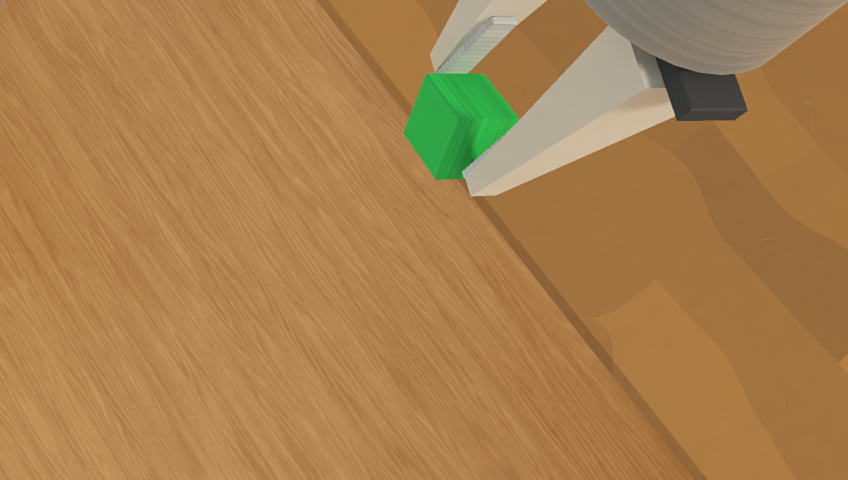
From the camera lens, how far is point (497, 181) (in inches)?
16.39

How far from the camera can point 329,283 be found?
1.583 metres

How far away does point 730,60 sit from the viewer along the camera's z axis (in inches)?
13.39

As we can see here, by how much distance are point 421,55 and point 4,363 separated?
0.986 m

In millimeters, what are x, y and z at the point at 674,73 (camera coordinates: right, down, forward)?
(58, -39, 347)

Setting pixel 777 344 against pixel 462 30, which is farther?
pixel 777 344

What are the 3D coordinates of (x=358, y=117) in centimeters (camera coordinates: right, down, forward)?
(-7.2, -13.6, 164.5)

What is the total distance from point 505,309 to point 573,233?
814 millimetres

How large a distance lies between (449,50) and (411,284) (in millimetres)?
1138

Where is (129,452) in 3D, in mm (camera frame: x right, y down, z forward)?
(-309, 223, 1558)

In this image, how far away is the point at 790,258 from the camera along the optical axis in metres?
0.703

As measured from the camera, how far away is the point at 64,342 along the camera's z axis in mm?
1615

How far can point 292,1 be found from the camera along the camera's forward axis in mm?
1712

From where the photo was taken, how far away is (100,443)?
1.567 m

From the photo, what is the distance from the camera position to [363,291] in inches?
61.91

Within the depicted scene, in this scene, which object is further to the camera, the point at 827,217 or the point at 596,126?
the point at 827,217

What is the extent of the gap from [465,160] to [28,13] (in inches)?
56.85

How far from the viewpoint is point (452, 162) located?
432 millimetres

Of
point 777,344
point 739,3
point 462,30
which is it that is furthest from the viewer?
point 777,344

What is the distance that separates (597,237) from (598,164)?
39 millimetres

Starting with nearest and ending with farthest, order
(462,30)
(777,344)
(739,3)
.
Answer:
1. (739,3)
2. (462,30)
3. (777,344)

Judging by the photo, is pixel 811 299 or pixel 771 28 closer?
pixel 771 28

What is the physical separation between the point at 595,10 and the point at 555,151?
6.5cm
